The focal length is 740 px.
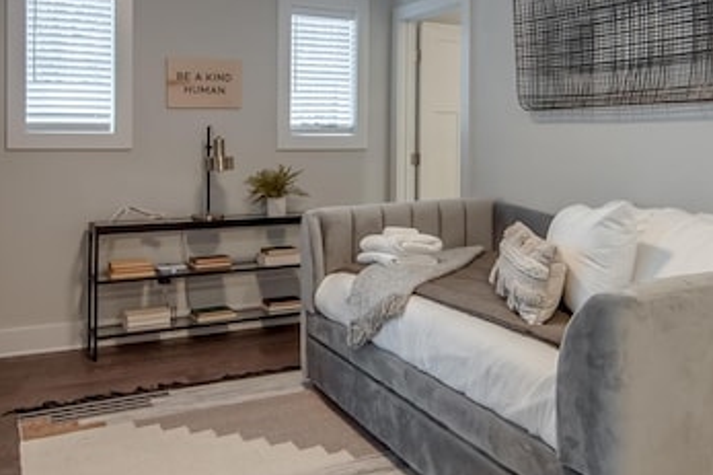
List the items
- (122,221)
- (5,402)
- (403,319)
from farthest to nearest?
(122,221) > (5,402) > (403,319)

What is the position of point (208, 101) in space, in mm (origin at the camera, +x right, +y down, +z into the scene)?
(-894, -832, 4533)

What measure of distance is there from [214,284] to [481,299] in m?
2.39

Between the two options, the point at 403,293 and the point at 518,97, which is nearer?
the point at 403,293

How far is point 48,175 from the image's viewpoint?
4242 millimetres

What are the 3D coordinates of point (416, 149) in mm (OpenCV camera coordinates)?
(412, -609, 5032)

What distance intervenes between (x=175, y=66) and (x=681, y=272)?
126 inches

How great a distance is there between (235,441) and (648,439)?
1.75m

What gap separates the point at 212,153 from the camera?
4503mm

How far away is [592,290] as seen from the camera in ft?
7.98

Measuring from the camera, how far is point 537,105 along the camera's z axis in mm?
3593

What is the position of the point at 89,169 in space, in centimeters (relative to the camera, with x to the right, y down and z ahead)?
(-151, -40, 432)

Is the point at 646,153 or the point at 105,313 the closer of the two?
the point at 646,153

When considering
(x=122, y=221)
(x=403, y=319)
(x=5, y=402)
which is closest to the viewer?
(x=403, y=319)

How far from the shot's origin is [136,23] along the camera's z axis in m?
4.30

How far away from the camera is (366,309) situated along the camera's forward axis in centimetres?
290

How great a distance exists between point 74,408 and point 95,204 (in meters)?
1.36

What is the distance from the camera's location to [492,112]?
13.1 feet

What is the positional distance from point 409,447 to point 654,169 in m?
1.49

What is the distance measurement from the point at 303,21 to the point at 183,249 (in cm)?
163

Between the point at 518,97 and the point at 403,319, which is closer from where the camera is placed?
the point at 403,319

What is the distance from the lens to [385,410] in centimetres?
280

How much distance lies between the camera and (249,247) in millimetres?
4704
